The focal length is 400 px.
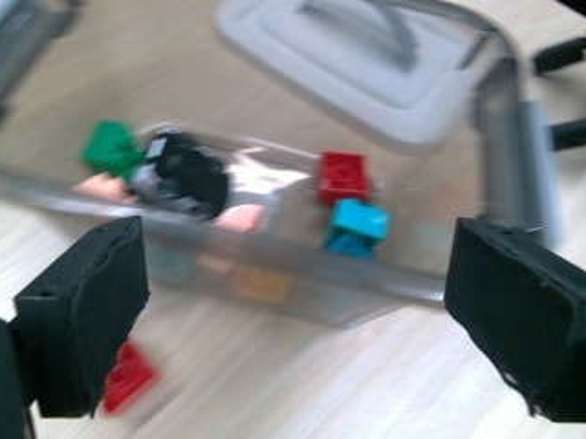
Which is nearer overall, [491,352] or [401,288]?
[491,352]

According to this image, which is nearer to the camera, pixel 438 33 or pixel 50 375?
pixel 50 375

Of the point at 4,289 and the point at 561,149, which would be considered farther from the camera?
the point at 561,149

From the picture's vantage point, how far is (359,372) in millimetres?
246

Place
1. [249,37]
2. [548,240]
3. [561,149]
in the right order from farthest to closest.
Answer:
[249,37] > [561,149] > [548,240]

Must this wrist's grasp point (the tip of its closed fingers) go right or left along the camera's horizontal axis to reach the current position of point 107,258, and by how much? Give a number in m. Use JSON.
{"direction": "left", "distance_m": 0.037}

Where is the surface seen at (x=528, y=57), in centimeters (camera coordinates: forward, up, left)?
(40.8, 16.0, -23.0)

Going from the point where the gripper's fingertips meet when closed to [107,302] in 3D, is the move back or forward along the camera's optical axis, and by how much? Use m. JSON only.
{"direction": "back", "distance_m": 0.040}

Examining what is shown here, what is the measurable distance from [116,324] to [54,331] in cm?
1.6

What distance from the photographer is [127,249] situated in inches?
3.26

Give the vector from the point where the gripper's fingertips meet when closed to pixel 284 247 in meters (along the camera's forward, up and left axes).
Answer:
(0.022, -0.002, 0.004)

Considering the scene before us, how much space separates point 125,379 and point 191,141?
0.484 ft

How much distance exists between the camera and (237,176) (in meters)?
0.296

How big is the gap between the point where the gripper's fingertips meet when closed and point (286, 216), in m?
0.173

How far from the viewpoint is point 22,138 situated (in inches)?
7.43

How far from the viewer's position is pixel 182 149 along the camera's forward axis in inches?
9.75

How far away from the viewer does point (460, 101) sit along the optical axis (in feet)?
0.747

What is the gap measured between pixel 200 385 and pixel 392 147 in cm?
22.7

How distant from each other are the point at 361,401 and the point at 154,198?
176 mm

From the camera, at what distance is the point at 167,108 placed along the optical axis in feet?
1.049

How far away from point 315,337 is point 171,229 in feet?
0.486

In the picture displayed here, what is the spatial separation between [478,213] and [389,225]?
11.1cm

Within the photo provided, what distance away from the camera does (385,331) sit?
0.851ft

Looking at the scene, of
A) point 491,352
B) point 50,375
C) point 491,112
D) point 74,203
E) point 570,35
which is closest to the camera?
point 50,375

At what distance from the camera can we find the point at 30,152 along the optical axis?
0.196 meters

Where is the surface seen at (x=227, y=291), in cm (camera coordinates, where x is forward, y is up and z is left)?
(24.7, -4.5, 4.1)

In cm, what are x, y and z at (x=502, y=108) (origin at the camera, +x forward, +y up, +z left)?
(19.3, 5.2, -9.7)
